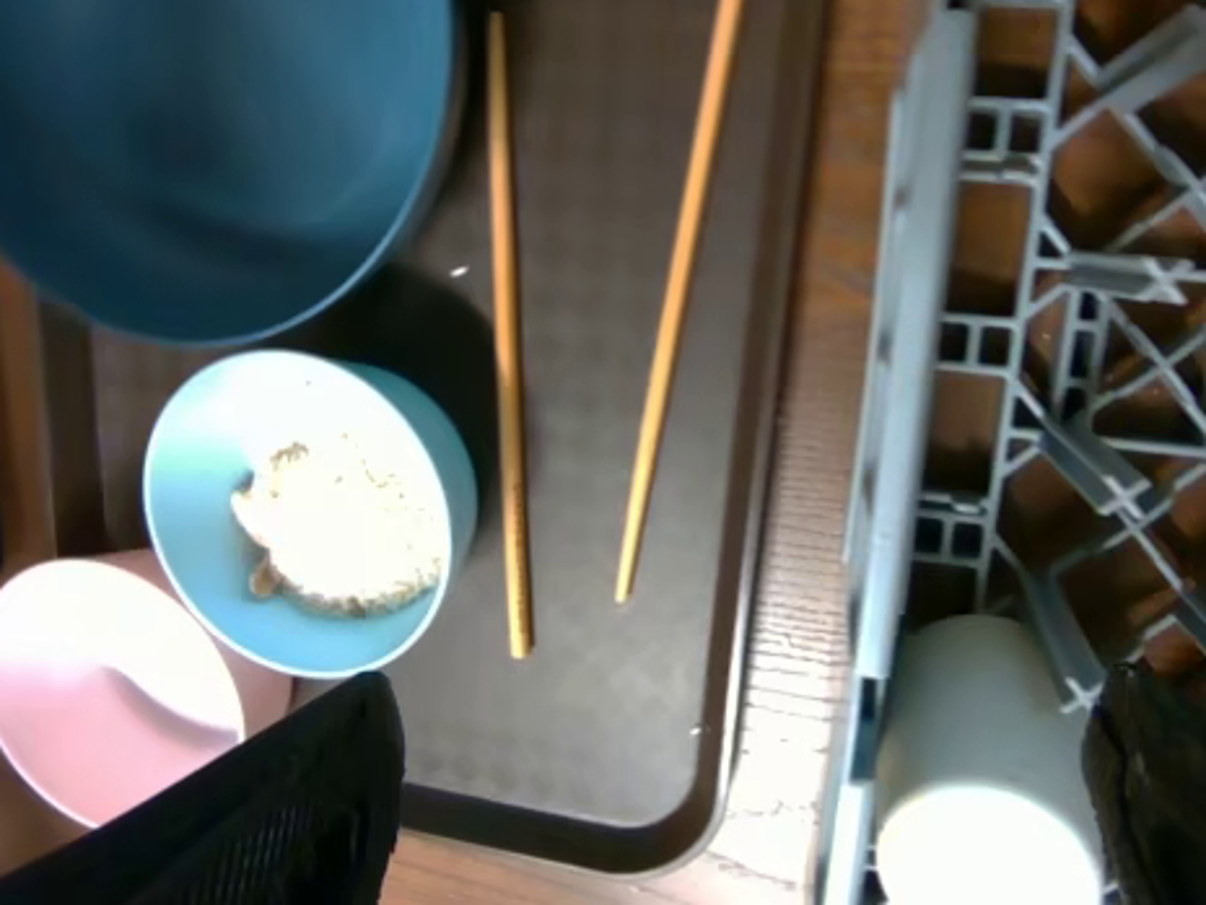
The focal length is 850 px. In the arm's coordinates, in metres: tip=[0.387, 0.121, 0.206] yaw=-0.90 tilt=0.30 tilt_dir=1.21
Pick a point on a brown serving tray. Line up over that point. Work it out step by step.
Brown serving tray: at (590, 672)
Going straight down, the gripper lands at: (827, 431)
Offset right in the image: about -0.094 m
Offset up in the image: about -0.102 m
Image right, in the arm's axes = (cos(yaw), sin(yaw)) = (cos(-0.90), sin(-0.90)) = (0.622, -0.783)
Image up, in the arm's axes = (-sin(yaw), cos(yaw)) = (0.783, 0.622)
Move = offset right * image right + offset up * image up = -0.094 * (0.622, -0.783) + (-0.102) * (0.783, 0.622) = (-0.138, 0.010) m
Target = tip + move = (0.387, 0.121) + (-0.138, 0.010) = (0.249, 0.131) m
Length of the move = sqrt((-0.138)^2 + 0.010^2) = 0.138 m
Already lined up (within 0.02 m)? 0.138 >= 0.02, so no
